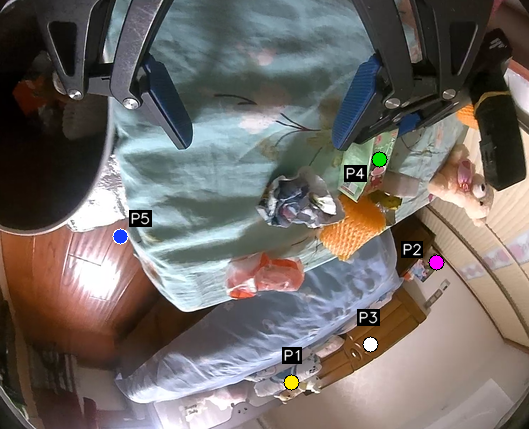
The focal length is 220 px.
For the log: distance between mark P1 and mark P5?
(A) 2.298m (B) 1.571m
B

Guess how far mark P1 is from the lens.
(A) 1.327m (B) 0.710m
A

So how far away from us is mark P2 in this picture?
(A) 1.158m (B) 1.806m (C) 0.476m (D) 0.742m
B

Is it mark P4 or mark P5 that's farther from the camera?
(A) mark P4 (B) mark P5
B

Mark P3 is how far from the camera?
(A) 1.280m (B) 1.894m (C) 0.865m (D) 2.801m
B

